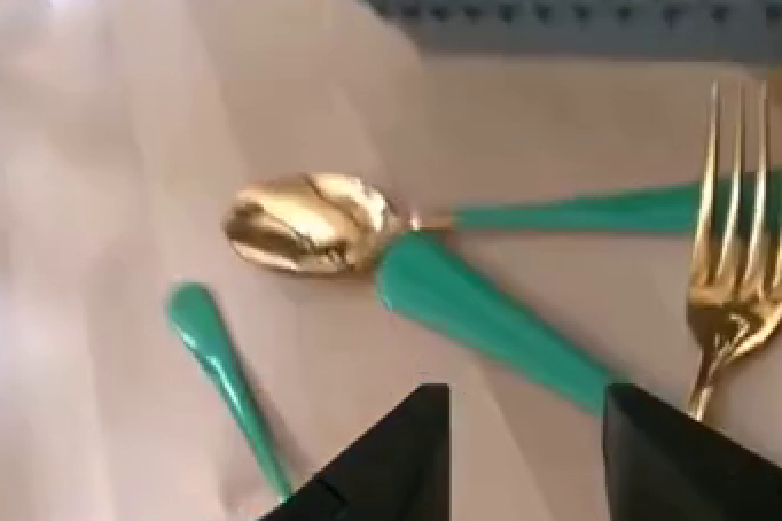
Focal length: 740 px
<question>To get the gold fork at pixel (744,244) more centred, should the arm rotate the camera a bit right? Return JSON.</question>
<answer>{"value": "yes"}</answer>
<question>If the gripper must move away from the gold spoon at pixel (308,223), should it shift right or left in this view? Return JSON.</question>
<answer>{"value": "right"}</answer>
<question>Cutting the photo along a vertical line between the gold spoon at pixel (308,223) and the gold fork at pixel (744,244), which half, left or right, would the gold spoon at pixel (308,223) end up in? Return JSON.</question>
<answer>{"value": "left"}</answer>
